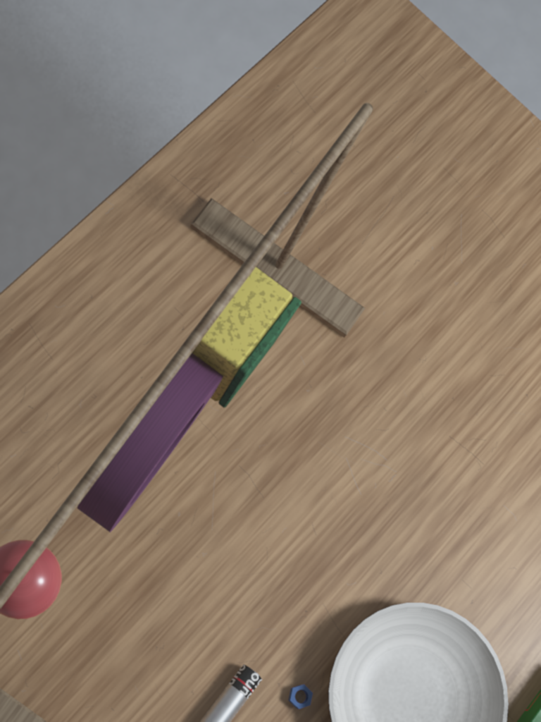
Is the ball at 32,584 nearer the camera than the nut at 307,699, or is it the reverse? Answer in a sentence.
Of the ball at 32,584 and the nut at 307,699, the lower depth value goes to the ball.
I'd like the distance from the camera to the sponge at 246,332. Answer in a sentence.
The image puts the sponge at 246,332 at a depth of 27.2 inches.
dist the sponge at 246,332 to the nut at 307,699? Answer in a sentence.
The nut at 307,699 lies at a distance from the sponge at 246,332 of about 13.9 inches.
